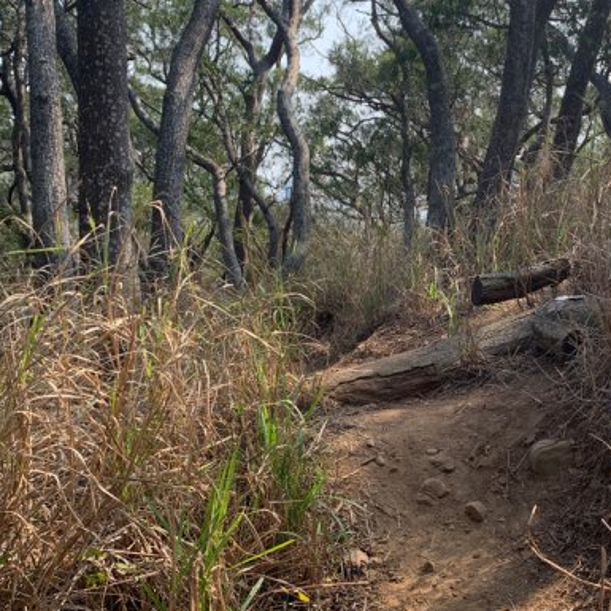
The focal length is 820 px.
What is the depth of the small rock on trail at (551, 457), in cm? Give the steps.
Edge pixels: (527, 456), (574, 456)
Physical size ≈ 16.8 cm
Apparent size = 574 - 527 = 47 px
Distance from the camera = focal length * physical size / apparent size = 820 * 16.8 / 47 = 293.1 cm
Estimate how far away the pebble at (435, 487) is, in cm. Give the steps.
Edge pixels: (421, 489), (450, 489)
Physical size ≈ 10.5 cm
Apparent size = 450 - 421 = 29 px
Distance from the camera = focal length * physical size / apparent size = 820 * 10.5 / 29 = 296.9 cm
